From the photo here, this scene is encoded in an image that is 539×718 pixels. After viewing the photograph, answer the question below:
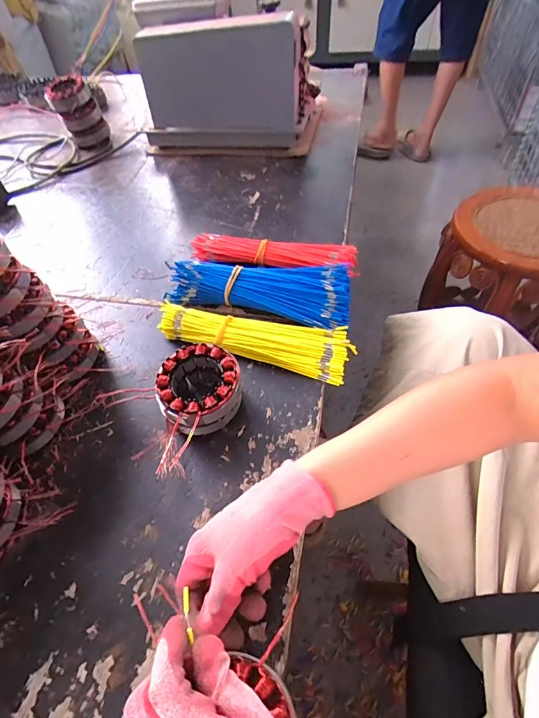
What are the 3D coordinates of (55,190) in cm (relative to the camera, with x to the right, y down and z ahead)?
(-43.5, -34.2, 78.5)

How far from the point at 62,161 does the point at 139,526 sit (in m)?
0.839

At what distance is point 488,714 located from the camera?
0.348 meters

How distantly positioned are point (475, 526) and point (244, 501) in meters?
0.282

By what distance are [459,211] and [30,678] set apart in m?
1.068

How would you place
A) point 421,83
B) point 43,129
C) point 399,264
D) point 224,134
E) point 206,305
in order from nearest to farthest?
point 206,305, point 224,134, point 43,129, point 399,264, point 421,83

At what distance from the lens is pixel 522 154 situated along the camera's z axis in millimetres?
1346

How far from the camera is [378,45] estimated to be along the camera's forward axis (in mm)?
1474

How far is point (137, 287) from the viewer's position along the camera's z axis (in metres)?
0.578

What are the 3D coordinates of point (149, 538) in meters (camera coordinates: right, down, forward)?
(-0.114, 0.171, 0.361)

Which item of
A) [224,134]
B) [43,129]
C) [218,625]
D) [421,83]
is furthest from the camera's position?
[421,83]

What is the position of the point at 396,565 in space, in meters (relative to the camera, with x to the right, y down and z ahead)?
(0.262, 0.433, 0.812)

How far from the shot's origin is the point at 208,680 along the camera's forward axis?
228 mm

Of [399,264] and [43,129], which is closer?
[43,129]

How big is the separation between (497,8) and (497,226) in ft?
5.589

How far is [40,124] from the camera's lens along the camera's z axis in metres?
0.980

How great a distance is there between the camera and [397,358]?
1.898 feet

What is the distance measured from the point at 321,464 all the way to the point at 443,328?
1.061 ft

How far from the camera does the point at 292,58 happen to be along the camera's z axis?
70.9 cm

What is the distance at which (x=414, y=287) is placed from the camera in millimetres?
1570

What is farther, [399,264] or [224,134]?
[399,264]

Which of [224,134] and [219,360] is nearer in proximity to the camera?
[219,360]

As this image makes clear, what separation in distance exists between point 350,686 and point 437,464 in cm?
66.4
